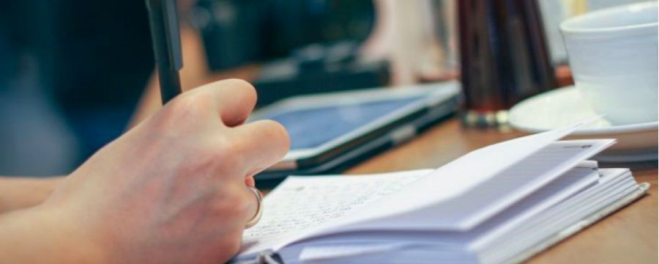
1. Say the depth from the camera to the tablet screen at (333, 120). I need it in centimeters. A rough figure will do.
110
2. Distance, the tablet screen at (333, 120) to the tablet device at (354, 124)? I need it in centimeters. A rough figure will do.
4
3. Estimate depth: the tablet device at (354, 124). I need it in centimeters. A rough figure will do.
107
